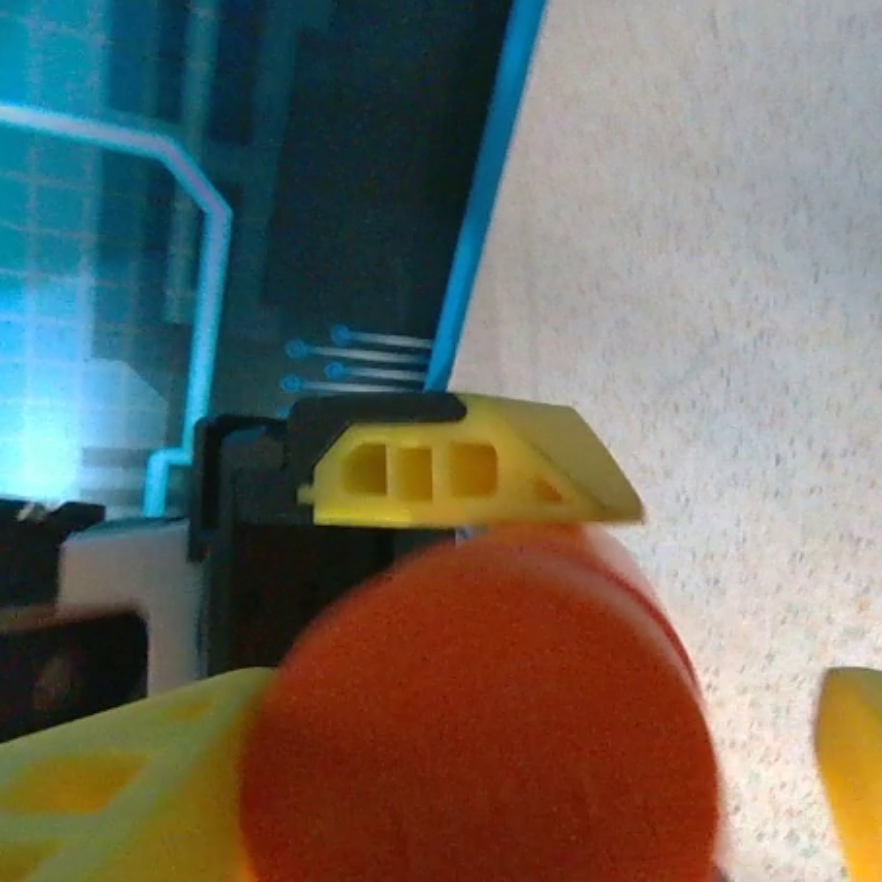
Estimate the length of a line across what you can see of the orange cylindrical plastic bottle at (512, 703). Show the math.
True size ≈ 4.4 cm
Opposite edges: (264, 703), (700, 703)
Size in pixels = 700 − 264 = 436 px
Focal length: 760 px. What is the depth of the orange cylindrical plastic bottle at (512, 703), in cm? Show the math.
Depth = focal length × true size ÷ size in pixels = 760 × 4.4 ÷ 436 = 7.7 cm
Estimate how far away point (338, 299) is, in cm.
71.0
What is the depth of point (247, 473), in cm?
16.1
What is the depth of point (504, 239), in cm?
62.7
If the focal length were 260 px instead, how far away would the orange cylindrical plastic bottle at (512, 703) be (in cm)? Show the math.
Depth = focal length × true size ÷ size in pixels = 260 × 4.4 ÷ 436 = 2.6 cm
